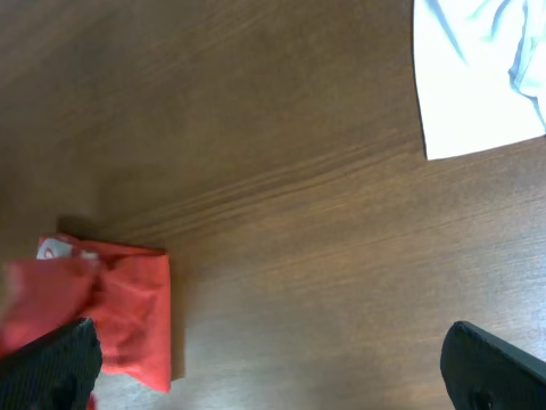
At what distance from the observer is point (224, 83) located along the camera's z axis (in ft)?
1.297

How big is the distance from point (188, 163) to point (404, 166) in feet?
0.766

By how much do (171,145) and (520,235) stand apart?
0.365 meters

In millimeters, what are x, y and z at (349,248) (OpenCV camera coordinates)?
(78, 45, 378)

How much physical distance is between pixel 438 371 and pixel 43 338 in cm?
38.6

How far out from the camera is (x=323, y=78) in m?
0.362

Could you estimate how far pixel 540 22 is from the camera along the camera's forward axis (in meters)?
0.296

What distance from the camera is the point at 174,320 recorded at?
0.460 meters

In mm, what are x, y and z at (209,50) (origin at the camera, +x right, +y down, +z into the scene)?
(-68, -166, 395)

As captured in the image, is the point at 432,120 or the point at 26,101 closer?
the point at 432,120

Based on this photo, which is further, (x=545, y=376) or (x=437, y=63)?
(x=437, y=63)

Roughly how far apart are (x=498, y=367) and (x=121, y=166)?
0.452 meters

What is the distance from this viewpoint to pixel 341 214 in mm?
376

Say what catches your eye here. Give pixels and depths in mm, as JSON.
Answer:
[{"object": "red-orange T-shirt", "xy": [126, 308], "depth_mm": 437}]

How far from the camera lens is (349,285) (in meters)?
0.383

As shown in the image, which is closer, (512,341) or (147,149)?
(512,341)

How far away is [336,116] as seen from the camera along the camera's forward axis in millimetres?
364

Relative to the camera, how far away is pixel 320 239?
1.268ft
